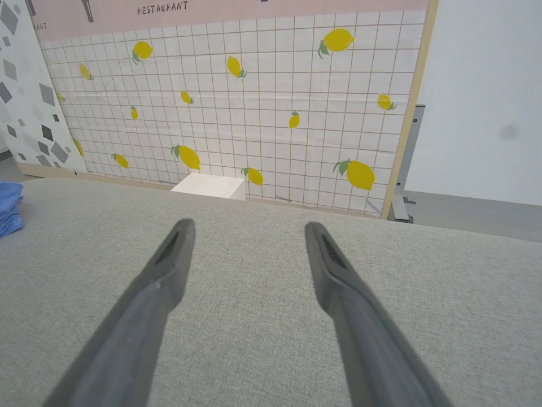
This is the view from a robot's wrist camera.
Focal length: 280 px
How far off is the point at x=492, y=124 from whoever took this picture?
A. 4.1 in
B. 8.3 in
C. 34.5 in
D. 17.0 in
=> C
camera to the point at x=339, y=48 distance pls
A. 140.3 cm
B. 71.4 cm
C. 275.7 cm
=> B
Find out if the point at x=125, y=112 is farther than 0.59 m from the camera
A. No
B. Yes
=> B
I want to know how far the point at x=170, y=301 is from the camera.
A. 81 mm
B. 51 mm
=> A
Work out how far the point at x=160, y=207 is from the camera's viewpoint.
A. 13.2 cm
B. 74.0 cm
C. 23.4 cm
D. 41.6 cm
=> D
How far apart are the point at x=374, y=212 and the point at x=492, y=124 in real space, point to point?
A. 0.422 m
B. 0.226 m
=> A
